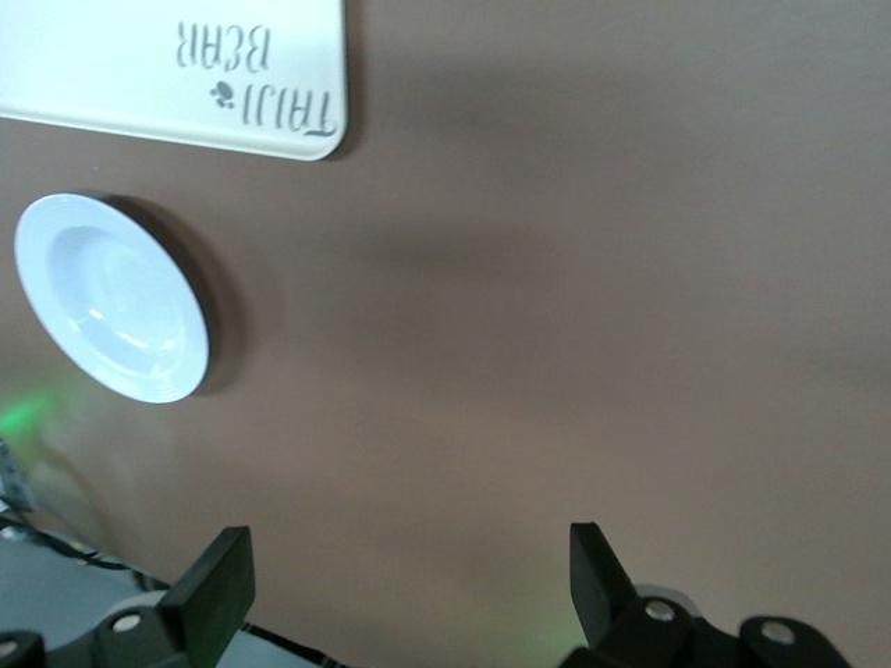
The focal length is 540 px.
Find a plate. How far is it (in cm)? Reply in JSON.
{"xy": [106, 291], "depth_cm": 54.3}
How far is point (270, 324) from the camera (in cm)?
50.2
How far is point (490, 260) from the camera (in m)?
0.399
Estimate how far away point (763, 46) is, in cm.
28.8
